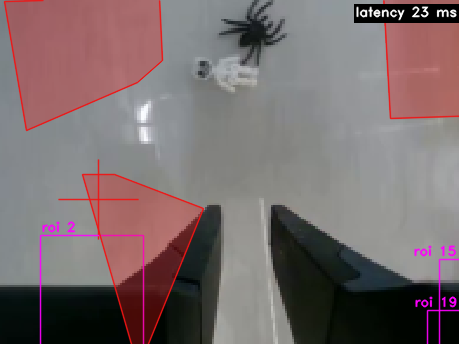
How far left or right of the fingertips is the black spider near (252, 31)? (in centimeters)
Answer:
Right: 0.5 cm
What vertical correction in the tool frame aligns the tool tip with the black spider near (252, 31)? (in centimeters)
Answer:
Up: 6.8 cm
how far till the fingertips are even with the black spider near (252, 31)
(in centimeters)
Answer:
8.7 cm
